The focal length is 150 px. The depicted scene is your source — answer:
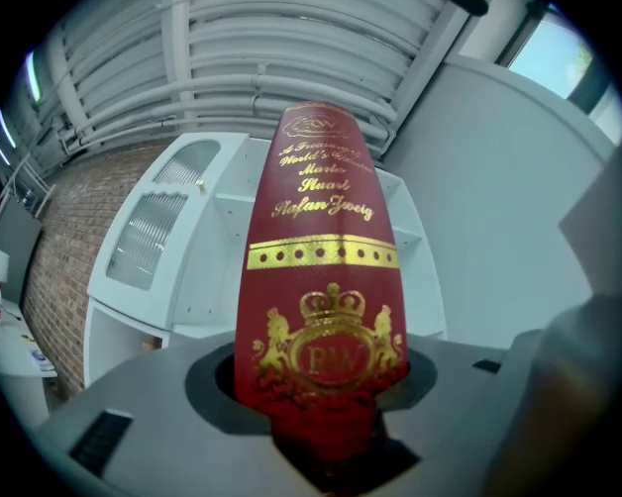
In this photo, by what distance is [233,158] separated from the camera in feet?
1.30

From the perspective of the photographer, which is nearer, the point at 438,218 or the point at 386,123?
the point at 438,218

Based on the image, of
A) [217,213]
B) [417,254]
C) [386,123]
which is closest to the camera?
[217,213]

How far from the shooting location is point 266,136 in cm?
100.3

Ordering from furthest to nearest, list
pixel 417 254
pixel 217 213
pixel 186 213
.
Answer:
pixel 417 254, pixel 217 213, pixel 186 213

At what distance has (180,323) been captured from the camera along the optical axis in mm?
221

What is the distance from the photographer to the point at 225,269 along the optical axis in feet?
1.55

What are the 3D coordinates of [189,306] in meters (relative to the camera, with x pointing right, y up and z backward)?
(-0.264, -0.126, -0.261)

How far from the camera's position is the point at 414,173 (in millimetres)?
871

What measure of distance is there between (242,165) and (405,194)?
67.1 cm

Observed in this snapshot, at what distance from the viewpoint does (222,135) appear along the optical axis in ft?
1.42

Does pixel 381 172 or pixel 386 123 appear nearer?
pixel 381 172

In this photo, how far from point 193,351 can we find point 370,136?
4.807 feet

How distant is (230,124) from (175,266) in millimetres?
1242

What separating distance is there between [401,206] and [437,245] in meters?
0.36

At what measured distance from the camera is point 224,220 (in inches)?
16.36

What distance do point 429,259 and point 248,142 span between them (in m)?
0.78

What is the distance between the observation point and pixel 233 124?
881 millimetres

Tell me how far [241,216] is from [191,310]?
275 millimetres

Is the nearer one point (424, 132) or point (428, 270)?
point (428, 270)

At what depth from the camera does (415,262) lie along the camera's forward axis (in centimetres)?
47.9

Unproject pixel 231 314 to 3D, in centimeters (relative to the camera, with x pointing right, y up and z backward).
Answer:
(-25.9, -21.4, -42.9)

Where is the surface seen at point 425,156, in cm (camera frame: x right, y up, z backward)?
(76.8, 62.1, -76.7)
